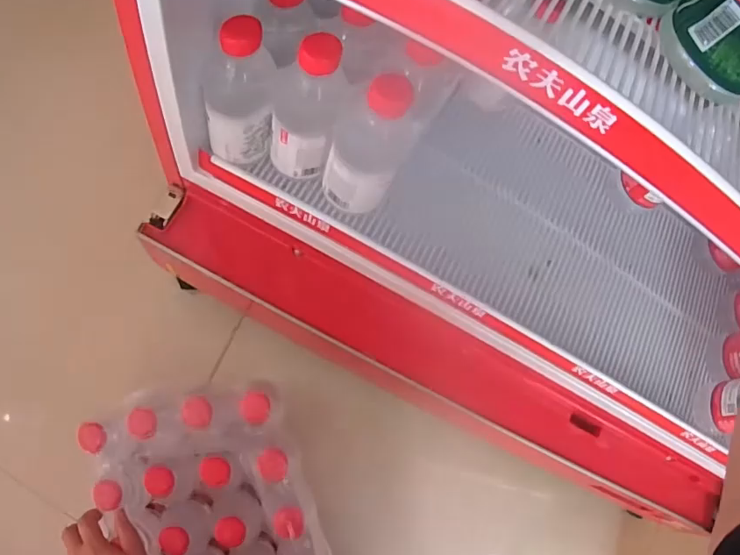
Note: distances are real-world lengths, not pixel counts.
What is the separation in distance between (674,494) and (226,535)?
56.4 cm

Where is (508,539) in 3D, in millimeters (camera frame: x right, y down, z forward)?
(212, 410, 756)

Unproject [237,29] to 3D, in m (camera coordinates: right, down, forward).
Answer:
(-0.102, -0.184, 0.363)

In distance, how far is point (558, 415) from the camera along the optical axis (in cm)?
61.0

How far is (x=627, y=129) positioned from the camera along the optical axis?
0.759 ft

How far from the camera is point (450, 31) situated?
234 mm

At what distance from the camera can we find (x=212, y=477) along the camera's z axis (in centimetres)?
50.0

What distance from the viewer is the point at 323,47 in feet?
1.21

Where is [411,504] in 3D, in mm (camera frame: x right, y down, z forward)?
(57, 343, 768)

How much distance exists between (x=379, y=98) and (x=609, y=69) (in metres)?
0.22

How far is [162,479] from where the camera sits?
493 millimetres

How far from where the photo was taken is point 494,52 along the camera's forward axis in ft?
0.76

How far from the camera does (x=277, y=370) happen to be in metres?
0.80

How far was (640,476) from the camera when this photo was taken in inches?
23.38
